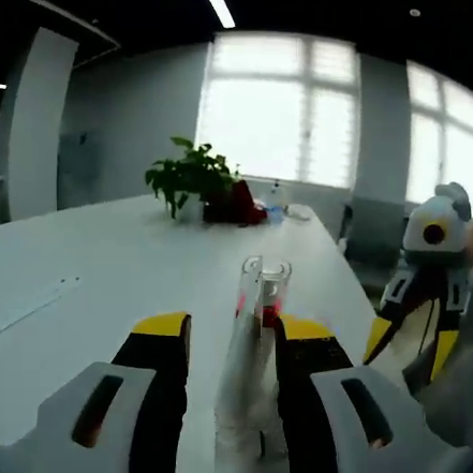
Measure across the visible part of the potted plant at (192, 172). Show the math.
Real size: about 26.3 cm
Edges: (164, 199), (210, 156)
Size in pixels = sqrt((210 - 164)^2 + (199 - 156)^2) = 63 px
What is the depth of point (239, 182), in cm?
104.0
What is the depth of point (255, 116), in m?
2.312
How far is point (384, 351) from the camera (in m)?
0.254
